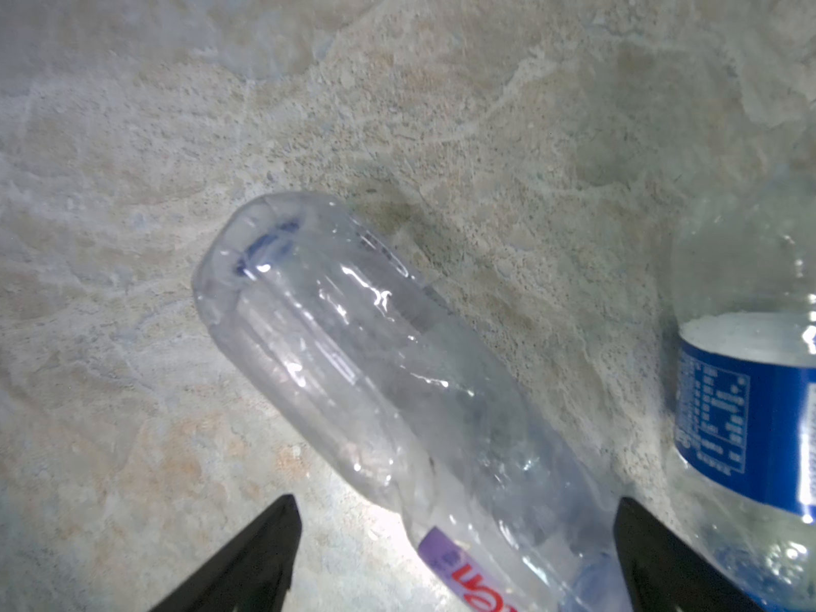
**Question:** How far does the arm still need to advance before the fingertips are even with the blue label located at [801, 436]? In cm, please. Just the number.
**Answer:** 0.5

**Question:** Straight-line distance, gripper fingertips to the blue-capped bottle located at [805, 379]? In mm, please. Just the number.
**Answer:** 98

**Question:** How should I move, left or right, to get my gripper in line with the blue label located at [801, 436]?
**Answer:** right

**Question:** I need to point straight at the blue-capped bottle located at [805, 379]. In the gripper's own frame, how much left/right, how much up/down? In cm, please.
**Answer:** 9.1 to the right, then 3.4 up

